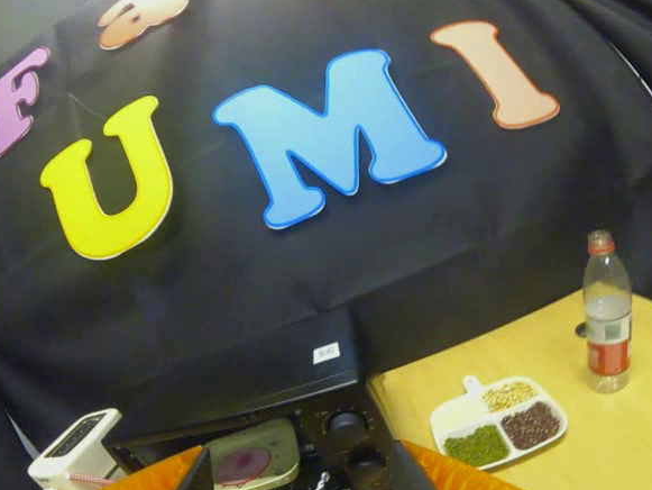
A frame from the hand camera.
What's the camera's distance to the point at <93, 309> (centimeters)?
I'd estimate 62.2cm.
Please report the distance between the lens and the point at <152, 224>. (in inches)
Around 23.6in.
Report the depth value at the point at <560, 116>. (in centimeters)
I'd say 57.5cm.
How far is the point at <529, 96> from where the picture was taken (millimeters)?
About 576mm from the camera.
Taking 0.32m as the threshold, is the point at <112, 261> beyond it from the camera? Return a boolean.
True
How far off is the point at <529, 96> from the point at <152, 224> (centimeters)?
Straight line: 77.5cm.
